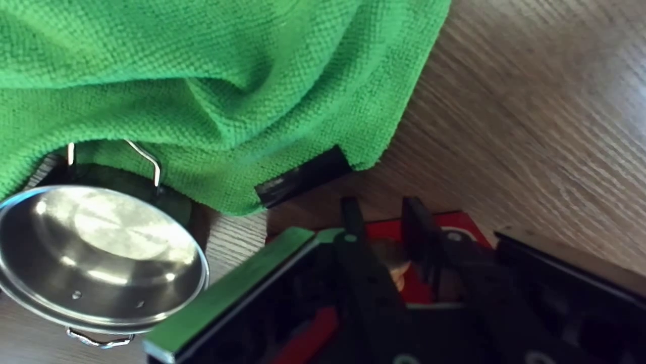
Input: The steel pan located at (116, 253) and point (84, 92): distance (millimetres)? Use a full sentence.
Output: In the real scene, the steel pan located at (116, 253) and point (84, 92) are separated by 97 millimeters, point to point.
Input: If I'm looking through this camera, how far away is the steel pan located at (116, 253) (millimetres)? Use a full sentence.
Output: In this image, the depth of the steel pan located at (116, 253) is roughly 214 millimeters.
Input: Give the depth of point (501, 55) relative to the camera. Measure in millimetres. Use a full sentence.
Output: From the viewpoint of this photo, point (501, 55) is 165 millimeters away.
